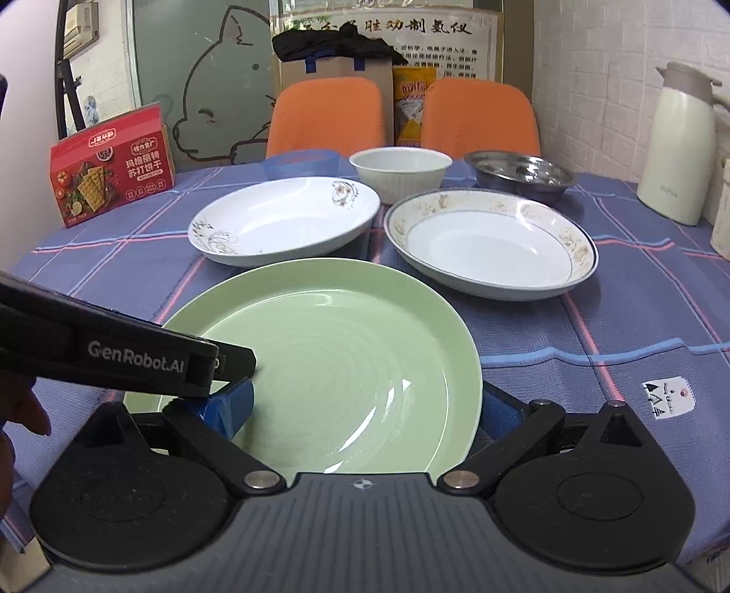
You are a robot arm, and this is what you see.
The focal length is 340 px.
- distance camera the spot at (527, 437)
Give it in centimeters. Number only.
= 6.9
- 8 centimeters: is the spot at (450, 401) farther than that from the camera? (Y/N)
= Y
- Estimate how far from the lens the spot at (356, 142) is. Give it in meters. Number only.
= 0.888
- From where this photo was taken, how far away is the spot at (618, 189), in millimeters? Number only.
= 445
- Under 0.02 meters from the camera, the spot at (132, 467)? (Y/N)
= N
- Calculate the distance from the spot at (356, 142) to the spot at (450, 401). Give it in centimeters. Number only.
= 89.5
